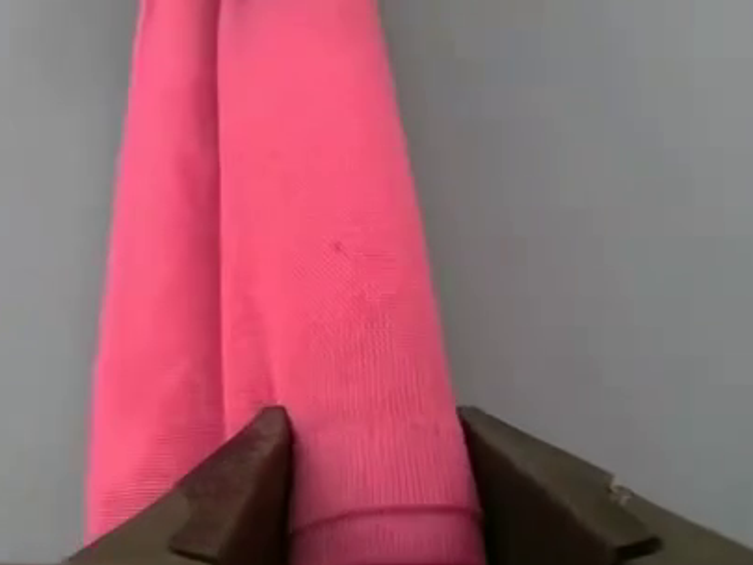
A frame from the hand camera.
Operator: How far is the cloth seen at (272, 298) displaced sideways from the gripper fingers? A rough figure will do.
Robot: 2 cm left
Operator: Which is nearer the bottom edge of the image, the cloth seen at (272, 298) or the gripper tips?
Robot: the gripper tips
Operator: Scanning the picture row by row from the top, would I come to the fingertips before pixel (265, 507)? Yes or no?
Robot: yes
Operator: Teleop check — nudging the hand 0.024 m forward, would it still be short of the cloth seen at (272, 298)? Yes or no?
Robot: no
